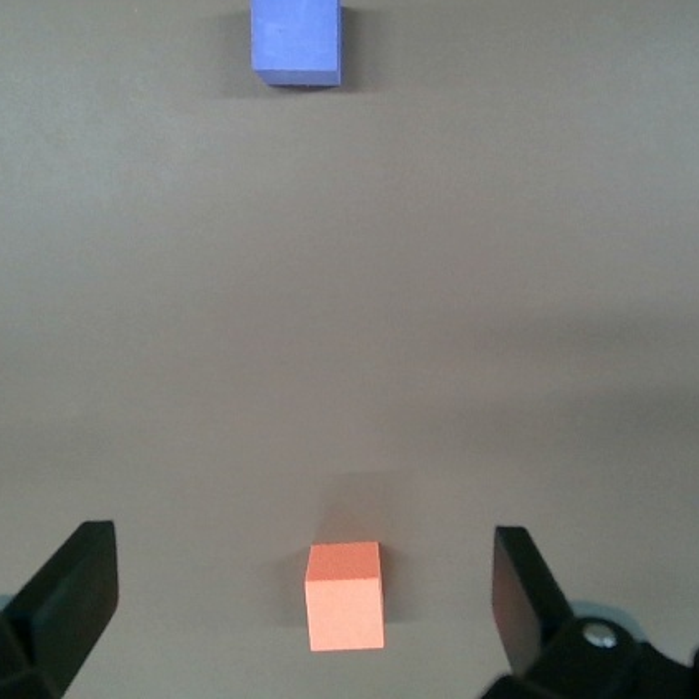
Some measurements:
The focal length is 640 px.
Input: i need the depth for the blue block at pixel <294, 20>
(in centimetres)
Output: 43.8
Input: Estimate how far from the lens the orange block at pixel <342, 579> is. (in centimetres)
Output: 51.5
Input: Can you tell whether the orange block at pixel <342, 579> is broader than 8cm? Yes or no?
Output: no
